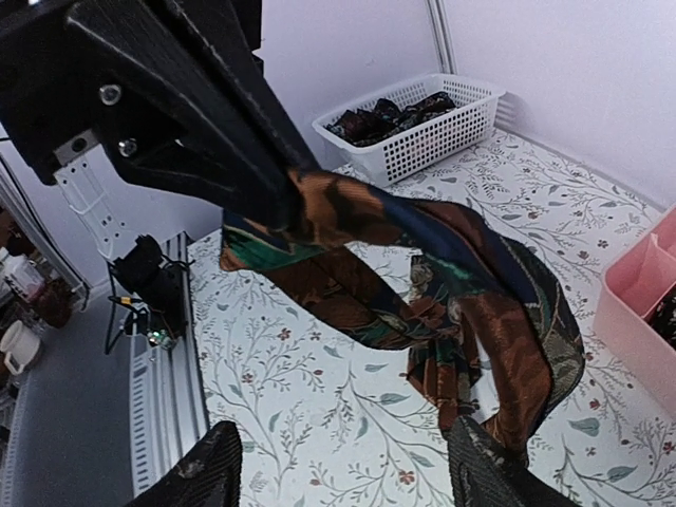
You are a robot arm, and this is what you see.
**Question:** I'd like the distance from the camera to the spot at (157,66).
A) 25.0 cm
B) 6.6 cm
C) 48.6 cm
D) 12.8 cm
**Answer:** B) 6.6 cm

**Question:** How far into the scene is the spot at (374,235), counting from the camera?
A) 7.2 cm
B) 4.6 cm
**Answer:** A) 7.2 cm

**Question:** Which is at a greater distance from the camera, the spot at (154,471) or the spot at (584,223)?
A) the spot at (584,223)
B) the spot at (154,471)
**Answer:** A) the spot at (584,223)

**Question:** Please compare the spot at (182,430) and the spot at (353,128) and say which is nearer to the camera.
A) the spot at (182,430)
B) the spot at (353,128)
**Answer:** A) the spot at (182,430)

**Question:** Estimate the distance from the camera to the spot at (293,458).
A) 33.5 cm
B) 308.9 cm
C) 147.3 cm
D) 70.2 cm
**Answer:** A) 33.5 cm

